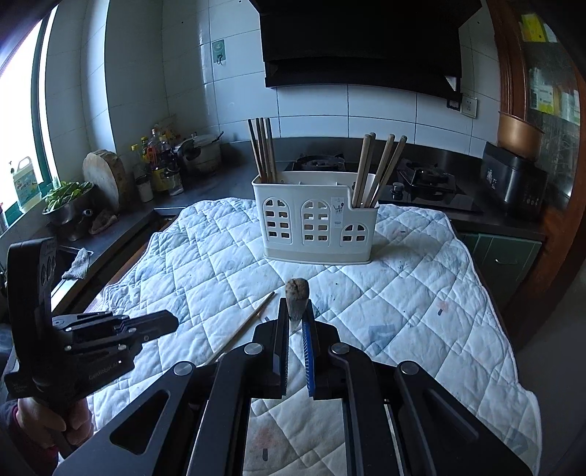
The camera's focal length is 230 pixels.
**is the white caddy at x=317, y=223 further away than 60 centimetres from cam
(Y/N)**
N

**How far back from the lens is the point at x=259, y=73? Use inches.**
32.5 inches

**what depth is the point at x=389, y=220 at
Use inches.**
19.4 inches

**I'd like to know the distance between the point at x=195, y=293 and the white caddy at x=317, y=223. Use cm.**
22.8 centimetres

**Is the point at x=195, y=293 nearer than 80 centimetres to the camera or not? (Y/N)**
Y

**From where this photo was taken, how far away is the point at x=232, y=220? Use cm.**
54.0 centimetres

